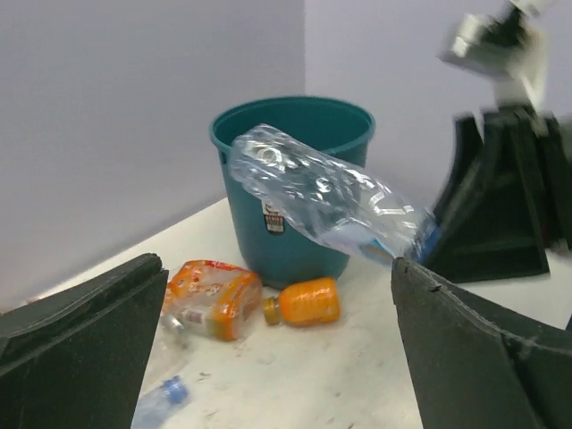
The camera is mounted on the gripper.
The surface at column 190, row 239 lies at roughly 78.8 cm from the camera.
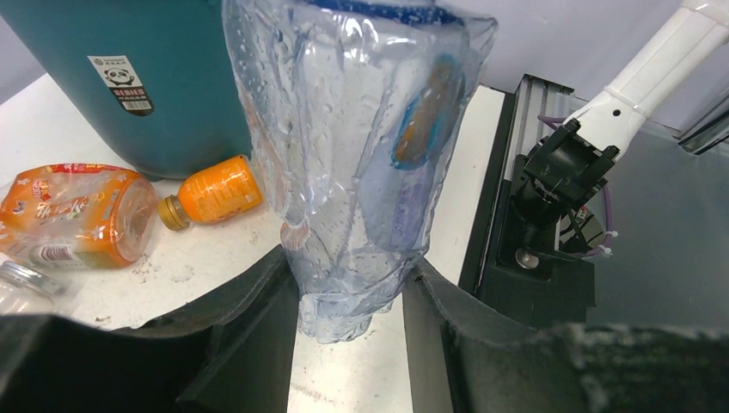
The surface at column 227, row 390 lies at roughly 7.1 cm from the camera.
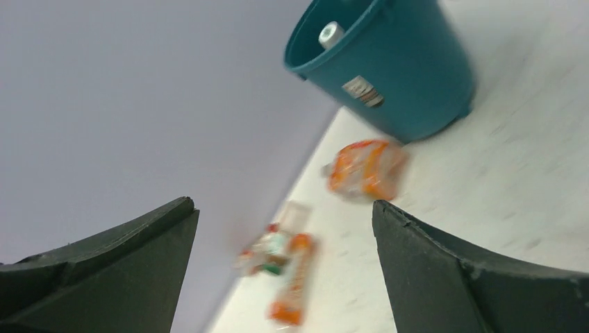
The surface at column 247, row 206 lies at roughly 78.0 cm from the camera.
